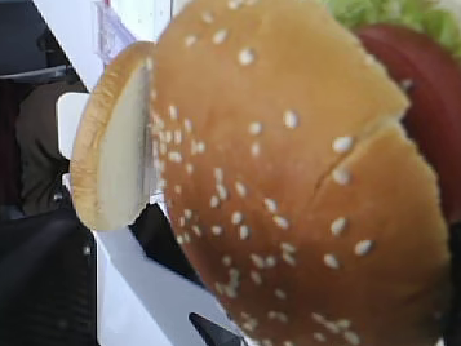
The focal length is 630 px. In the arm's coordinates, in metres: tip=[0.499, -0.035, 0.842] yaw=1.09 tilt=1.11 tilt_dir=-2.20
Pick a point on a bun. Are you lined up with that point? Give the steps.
Bun: at (301, 193)
Going straight down, the gripper lands at: (264, 271)
Error right in the image ≈ 0.013 m
Error up in the image ≈ 0.021 m
Image right, in the arm's axes = (cos(yaw), sin(yaw)) = (cos(1.09), sin(1.09)) = (0.462, 0.887)
Image up, in the arm's axes = (-sin(yaw), cos(yaw)) = (-0.887, 0.462)
Move = error right × image right + error up × image up = 0.013 × (0.462, 0.887) + 0.021 × (-0.887, 0.462) = (-0.013, 0.021) m
Target = tip + move = (0.499, -0.035) + (-0.013, 0.021) = (0.486, -0.014) m
Distance to move = √((-0.013)² + 0.021²) = 0.025 m
Lined up (within 0.02 m)? 0.025 ≥ 0.02, so no
